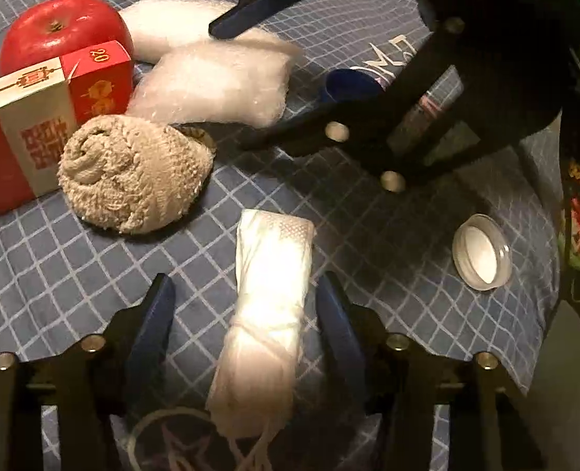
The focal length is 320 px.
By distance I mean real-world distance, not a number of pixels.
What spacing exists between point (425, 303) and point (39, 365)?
0.153 metres

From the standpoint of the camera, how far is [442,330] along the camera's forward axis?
136 mm

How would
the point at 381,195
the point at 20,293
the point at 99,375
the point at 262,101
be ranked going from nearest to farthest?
the point at 99,375, the point at 20,293, the point at 262,101, the point at 381,195

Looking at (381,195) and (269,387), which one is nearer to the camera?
(269,387)

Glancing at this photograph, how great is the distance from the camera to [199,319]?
0.363 ft

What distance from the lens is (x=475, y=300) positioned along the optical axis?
150 mm

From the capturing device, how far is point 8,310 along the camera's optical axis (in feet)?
0.272

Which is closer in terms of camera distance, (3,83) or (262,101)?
(3,83)

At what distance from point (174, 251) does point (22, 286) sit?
0.065m

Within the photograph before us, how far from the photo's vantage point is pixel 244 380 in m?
0.101

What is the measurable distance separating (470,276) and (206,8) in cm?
21.3

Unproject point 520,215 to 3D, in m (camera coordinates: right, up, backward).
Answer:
(0.175, 0.010, -0.194)

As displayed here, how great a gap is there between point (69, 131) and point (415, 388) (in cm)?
14.2

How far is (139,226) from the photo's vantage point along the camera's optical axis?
4.25 inches

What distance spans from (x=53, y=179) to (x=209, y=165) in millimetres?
70

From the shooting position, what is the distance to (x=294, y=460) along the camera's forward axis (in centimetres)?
10.1

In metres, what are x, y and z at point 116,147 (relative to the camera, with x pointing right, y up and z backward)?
(-0.057, 0.028, -0.091)

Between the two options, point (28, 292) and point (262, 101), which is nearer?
point (28, 292)

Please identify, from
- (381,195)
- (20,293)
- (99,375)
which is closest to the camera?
(99,375)

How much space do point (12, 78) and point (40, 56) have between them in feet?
0.059

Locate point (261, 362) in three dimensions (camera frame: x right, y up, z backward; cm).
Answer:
(-0.9, -4.4, -10.5)

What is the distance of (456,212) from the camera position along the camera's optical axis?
171 millimetres

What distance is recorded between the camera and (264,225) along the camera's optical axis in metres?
0.126
